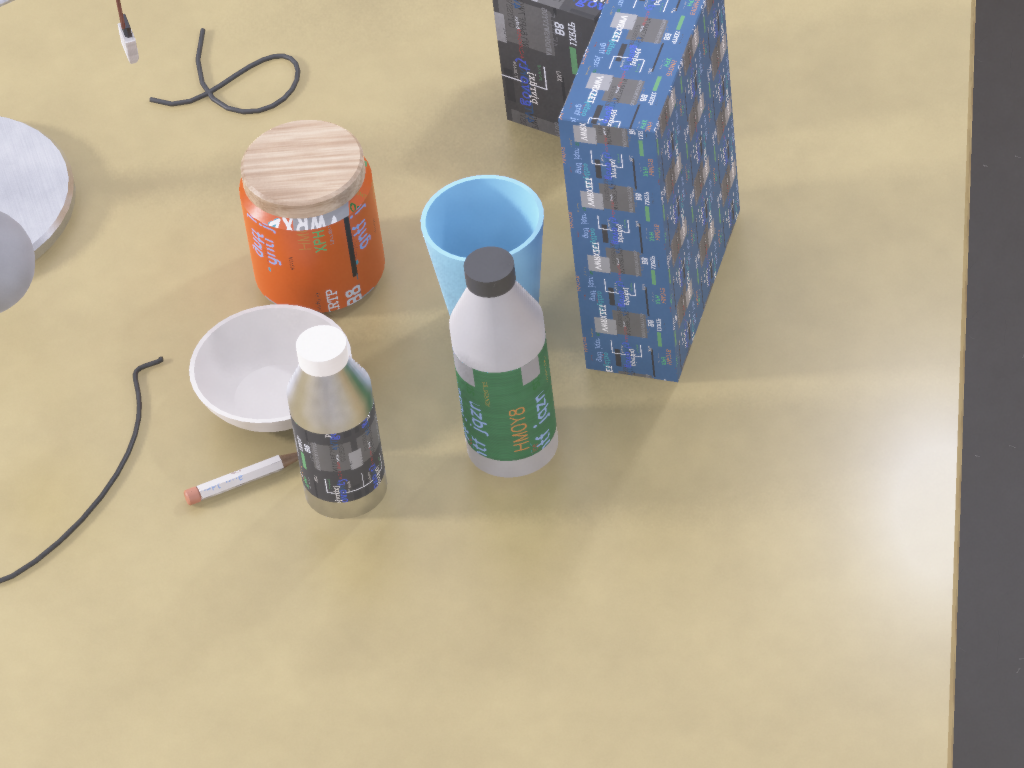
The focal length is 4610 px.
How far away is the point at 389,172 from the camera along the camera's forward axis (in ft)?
9.907

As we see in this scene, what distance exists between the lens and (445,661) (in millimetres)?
2729

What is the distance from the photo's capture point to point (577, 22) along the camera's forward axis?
293.8cm

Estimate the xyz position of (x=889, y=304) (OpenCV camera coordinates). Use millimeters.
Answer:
(237, -50, 2897)

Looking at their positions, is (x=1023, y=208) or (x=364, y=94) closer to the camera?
(x=364, y=94)

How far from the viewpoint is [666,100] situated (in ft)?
8.952

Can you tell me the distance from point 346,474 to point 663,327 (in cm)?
21.8

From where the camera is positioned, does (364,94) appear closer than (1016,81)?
Yes

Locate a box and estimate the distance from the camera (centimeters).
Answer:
(649,180), 274.2 centimeters

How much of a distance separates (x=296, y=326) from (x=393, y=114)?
8.68 inches

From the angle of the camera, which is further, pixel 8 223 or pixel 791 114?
pixel 791 114

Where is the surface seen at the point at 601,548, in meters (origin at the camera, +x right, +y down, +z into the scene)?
(0.054, 0.099, 2.779)

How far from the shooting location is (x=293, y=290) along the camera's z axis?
114.83 inches

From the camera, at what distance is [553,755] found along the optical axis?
105.22 inches

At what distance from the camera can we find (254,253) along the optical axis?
292.0 cm

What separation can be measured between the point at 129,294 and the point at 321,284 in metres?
0.136

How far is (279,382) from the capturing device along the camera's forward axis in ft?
9.489

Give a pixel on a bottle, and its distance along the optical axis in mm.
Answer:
(502,369), 2756 mm

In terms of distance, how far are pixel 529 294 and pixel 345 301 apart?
0.660 ft
